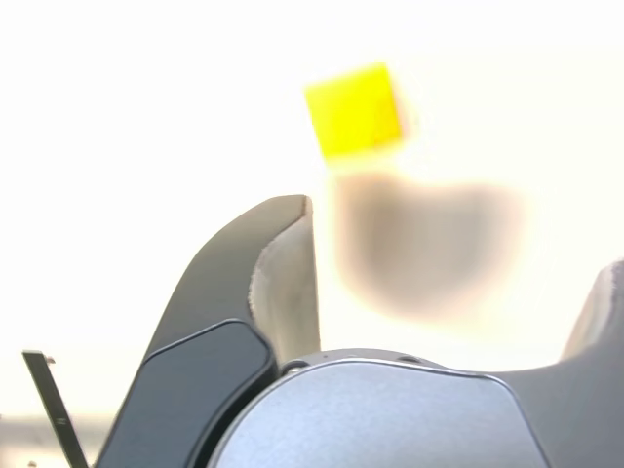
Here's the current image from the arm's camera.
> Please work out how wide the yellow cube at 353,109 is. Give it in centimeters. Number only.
4.7
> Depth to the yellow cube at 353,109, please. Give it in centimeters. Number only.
21.3
